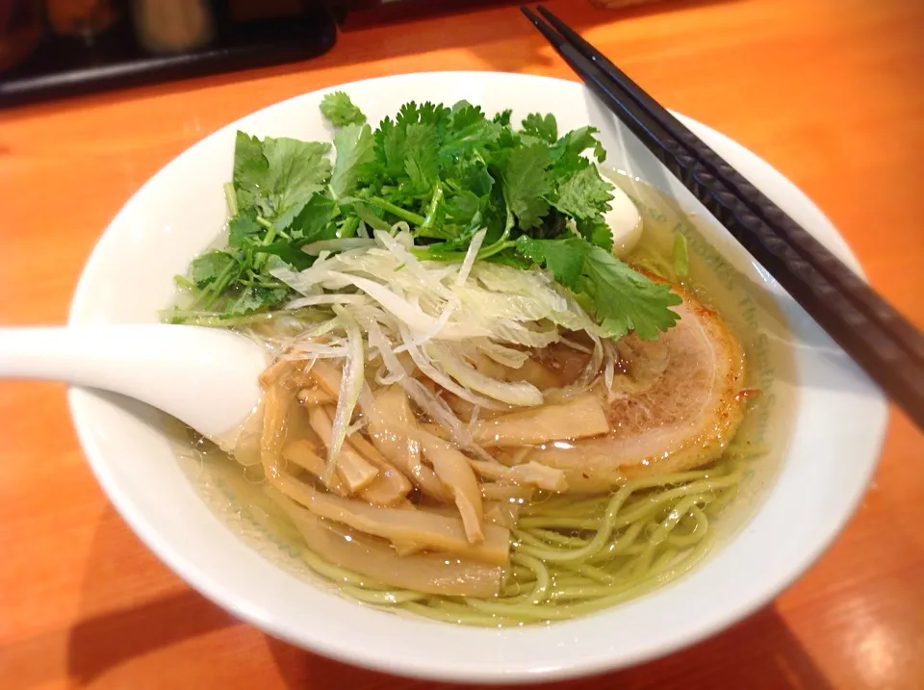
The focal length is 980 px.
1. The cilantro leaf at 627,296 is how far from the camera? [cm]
26.8 centimeters
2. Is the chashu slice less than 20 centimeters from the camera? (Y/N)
N
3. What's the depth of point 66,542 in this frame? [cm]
28.8 centimeters
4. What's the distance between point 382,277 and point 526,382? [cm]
5.1 centimeters
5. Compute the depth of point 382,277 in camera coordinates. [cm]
27.6 centimeters
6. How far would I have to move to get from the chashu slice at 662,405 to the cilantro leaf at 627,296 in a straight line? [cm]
3.8 centimeters
